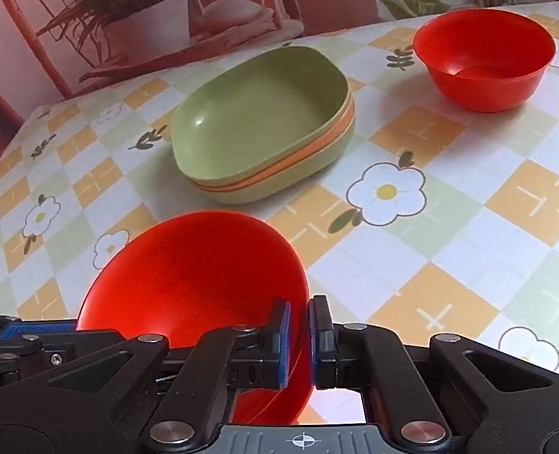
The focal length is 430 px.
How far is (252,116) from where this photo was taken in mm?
382

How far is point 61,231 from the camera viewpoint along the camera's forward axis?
40.3cm

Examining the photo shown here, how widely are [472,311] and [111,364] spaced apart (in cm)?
20.8

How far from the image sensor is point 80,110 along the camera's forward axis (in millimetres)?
570

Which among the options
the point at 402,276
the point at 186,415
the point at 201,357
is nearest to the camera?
the point at 186,415

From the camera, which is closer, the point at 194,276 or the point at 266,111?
the point at 194,276

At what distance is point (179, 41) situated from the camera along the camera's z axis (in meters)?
0.606

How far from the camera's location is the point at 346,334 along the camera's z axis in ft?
0.343

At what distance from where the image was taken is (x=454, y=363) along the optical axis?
77 mm

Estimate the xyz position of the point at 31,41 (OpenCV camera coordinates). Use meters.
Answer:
(-0.412, -0.297, 0.565)

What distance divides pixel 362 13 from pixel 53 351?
0.596m

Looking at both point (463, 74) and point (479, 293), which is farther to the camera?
point (463, 74)

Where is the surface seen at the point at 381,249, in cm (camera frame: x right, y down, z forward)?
(6.7, 1.5, 27.6)

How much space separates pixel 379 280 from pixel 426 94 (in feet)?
0.610

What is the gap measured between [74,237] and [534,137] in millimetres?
422

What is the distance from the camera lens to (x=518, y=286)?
0.739 ft

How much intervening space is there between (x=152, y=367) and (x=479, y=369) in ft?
0.224

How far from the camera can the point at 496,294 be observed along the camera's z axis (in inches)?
9.00

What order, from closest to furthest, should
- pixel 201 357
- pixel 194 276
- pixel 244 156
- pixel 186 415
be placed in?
pixel 186 415
pixel 201 357
pixel 194 276
pixel 244 156

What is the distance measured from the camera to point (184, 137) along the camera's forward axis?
1.212 ft

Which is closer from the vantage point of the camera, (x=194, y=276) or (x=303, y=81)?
(x=194, y=276)

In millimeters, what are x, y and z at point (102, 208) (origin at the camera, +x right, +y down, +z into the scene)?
(-177, -17, 402)

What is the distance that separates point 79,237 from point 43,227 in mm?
73
